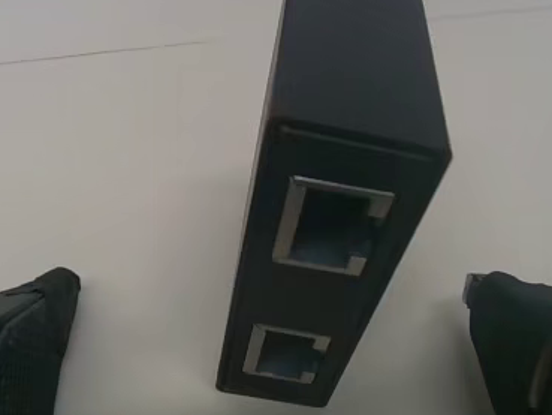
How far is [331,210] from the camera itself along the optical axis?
0.07 m

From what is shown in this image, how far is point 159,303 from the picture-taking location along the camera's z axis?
0.10m

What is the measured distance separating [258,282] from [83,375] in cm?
3.9

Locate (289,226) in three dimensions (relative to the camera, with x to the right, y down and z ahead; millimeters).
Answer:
(1, 2, 70)

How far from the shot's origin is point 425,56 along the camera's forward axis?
80mm

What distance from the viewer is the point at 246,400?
0.10 m

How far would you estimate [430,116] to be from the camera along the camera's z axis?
68 millimetres

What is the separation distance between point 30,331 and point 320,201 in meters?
0.04

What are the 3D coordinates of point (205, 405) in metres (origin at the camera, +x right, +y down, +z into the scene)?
(-0.011, 0.032, 0.093)

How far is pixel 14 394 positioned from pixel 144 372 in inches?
1.16

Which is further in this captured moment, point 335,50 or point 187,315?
point 187,315

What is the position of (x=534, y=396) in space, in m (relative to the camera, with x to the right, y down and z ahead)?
(0.033, 0.024, 0.076)

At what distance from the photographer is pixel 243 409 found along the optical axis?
9.3 cm

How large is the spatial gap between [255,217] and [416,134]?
0.02 meters

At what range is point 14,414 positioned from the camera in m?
0.07

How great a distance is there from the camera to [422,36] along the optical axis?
0.08m

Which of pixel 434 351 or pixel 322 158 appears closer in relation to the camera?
pixel 322 158

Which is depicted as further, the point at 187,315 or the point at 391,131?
the point at 187,315

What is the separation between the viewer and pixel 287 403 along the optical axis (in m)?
0.10
